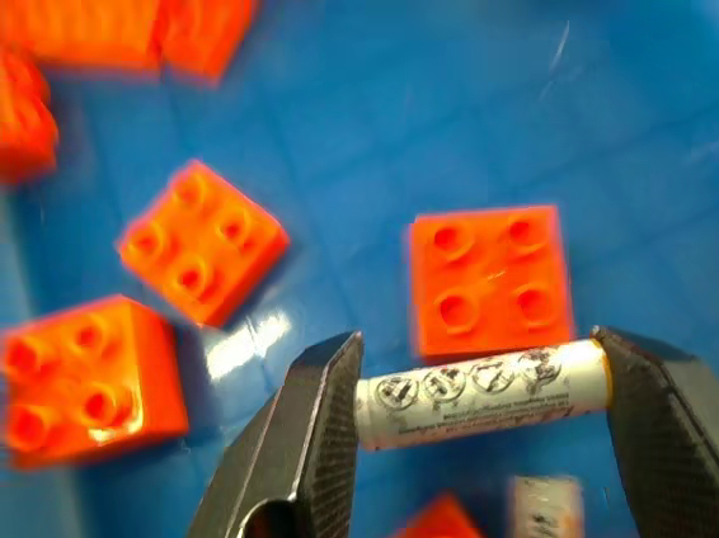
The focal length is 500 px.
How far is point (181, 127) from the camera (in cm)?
14.7
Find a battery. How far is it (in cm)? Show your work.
Pixel: (480, 392)
Edges: (476, 359), (489, 430)
Span in pixels = √((489 - 476)² + (430 - 359)²) = 72 px
True span ≈ 1.4 cm
Depth = focal length · true span / span in pixels = 500 · 1.4 / 72 = 9.7 cm
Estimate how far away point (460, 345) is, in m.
0.11
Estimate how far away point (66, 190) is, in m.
0.14
